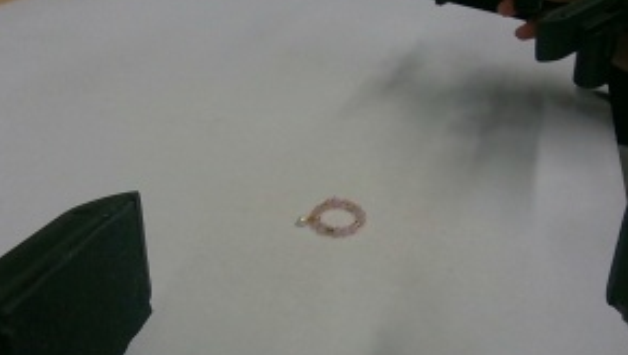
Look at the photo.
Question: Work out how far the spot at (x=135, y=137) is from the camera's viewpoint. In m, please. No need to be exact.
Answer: 0.29

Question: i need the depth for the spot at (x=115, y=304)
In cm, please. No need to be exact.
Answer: 8

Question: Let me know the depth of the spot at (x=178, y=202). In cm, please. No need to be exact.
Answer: 25

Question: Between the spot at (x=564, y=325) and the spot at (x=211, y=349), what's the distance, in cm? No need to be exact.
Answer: 16

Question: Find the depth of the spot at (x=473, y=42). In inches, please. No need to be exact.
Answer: 18

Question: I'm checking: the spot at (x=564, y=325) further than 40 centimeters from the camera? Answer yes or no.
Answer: No.

